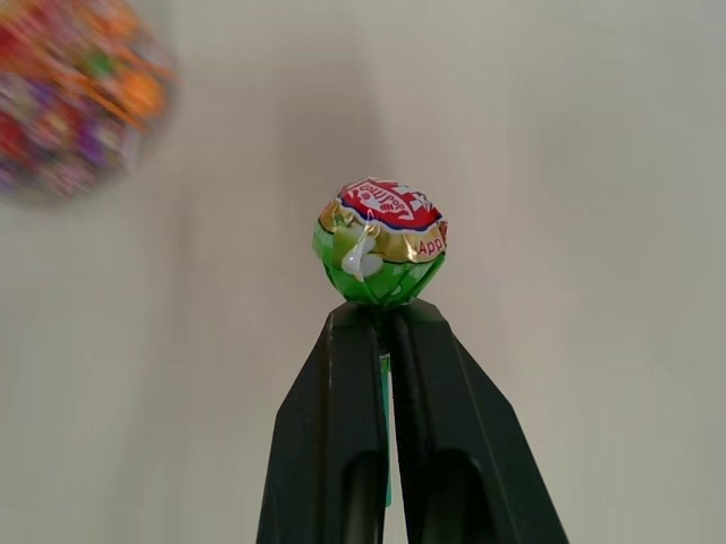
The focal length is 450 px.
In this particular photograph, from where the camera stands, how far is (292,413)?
0.066 meters

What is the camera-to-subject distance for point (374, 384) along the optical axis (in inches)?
2.62

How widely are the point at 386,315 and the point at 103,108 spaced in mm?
230

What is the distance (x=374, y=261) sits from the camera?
85mm

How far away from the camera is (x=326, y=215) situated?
0.092 meters

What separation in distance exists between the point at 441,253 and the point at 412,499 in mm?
44

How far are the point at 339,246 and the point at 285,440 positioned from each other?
38mm

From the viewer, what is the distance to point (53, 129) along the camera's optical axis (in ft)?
0.753

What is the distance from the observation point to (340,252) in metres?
0.087

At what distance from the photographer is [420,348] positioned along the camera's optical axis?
0.242 feet

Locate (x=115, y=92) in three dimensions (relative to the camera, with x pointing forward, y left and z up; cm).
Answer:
(24.3, 13.1, 9.7)

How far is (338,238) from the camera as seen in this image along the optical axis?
0.087 m

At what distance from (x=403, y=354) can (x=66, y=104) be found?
9.37 inches

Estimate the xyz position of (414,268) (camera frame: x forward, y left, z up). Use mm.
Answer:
(85, -11, 0)

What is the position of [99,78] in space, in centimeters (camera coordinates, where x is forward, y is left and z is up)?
(23.5, 13.5, 10.1)

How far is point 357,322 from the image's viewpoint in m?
0.083

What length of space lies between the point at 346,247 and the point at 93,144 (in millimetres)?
225
